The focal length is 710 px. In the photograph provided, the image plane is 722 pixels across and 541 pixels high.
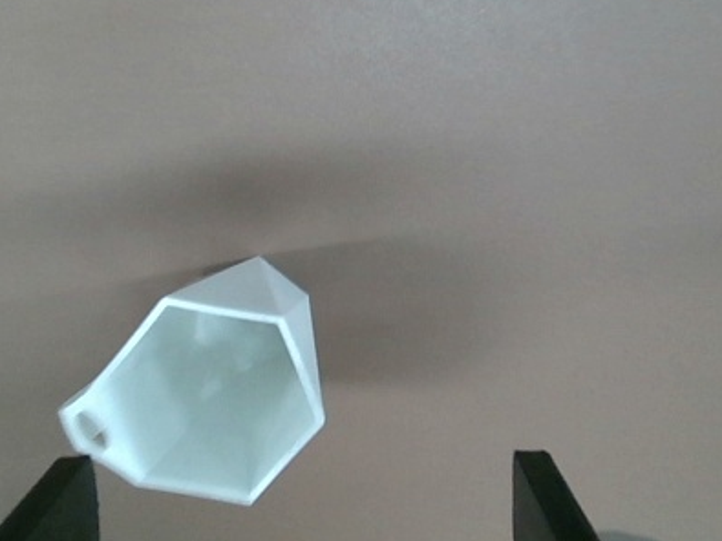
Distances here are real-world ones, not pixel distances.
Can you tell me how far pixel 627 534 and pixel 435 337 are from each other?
5.98 inches

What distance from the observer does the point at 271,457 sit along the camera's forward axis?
0.299 meters

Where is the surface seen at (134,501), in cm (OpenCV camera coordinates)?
(-12.2, 12.3, 38.8)

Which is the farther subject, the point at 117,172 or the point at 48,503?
the point at 117,172

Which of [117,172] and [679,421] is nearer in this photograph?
[117,172]

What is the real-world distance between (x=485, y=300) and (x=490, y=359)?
0.031 metres

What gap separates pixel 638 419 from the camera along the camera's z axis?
0.373 meters

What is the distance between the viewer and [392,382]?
0.369 metres

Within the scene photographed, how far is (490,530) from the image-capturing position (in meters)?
0.390

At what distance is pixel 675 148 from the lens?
1.104ft

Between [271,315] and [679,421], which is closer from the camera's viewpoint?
[271,315]

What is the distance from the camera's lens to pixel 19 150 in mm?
339

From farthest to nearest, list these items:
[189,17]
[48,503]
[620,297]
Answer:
[620,297] > [189,17] > [48,503]

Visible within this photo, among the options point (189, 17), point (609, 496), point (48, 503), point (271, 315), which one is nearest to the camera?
point (48, 503)

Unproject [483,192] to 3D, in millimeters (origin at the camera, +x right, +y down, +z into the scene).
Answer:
(59, -38, 343)

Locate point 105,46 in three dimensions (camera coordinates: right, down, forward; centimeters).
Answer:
(-12.2, -10.7, 32.6)

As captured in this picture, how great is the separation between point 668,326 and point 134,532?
0.301m

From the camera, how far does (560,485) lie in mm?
137

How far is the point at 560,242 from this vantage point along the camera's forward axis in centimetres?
34.9

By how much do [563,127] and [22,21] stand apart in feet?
0.862

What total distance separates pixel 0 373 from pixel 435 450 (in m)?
0.230

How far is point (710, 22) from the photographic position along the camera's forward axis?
321mm

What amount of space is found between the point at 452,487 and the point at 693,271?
0.166m
